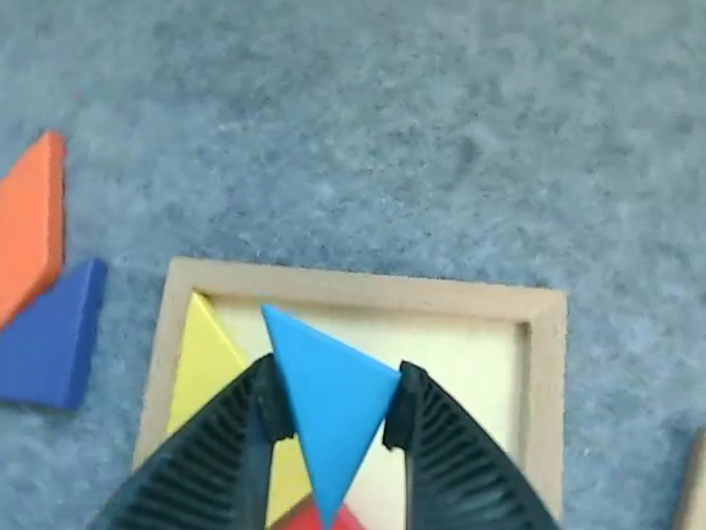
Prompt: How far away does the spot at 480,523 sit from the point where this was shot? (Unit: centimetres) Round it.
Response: 8 cm

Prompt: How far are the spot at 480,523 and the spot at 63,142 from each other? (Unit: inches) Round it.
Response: 7 in

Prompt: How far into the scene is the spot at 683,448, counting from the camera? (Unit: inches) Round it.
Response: 6 in

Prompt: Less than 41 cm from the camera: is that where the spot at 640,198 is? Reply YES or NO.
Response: YES

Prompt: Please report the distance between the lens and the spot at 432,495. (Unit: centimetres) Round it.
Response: 8 cm

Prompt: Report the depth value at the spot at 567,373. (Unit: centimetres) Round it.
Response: 16 cm

